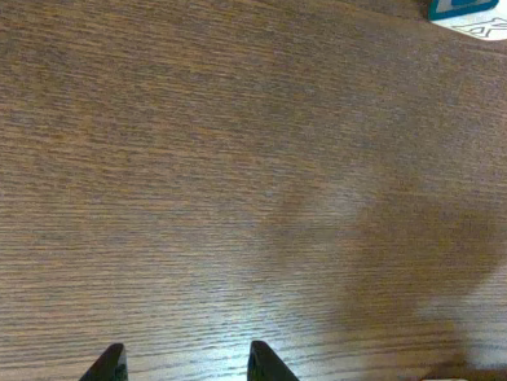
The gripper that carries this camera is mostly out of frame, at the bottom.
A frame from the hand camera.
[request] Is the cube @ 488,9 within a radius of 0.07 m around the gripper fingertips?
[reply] No.
